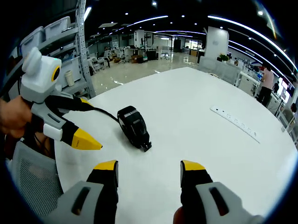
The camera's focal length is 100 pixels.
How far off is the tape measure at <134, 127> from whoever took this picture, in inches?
8.2 in.

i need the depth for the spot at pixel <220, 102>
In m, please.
0.408 m.

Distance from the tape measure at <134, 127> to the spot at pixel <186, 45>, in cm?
708.2 cm.

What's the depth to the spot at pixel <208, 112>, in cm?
34.6 cm.

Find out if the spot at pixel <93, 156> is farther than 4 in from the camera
Yes.

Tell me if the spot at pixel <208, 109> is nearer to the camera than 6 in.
No.

